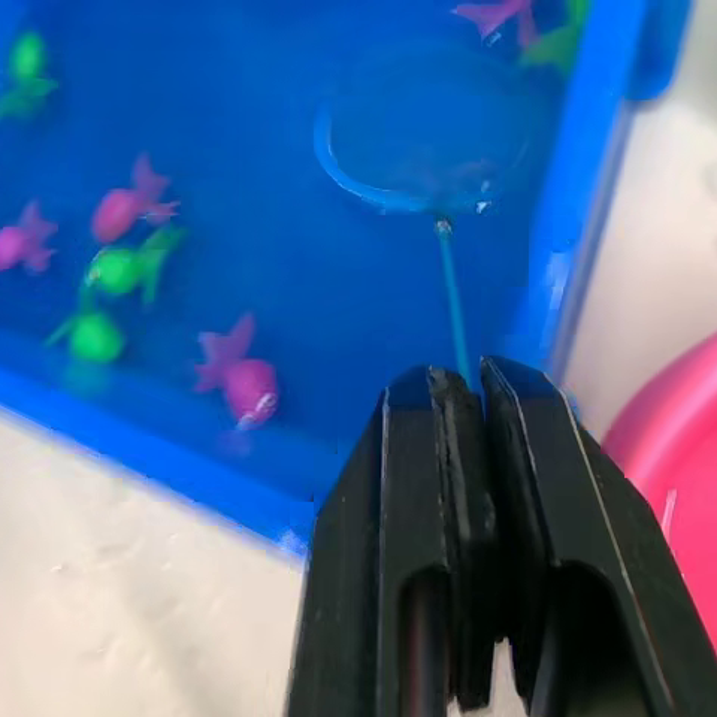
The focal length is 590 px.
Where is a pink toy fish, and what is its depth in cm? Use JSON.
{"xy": [123, 208], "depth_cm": 22.6}
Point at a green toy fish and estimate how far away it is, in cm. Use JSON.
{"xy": [33, 85], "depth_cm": 24.9}
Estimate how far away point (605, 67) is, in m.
0.114
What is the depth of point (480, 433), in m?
0.074
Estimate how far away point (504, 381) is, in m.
0.078
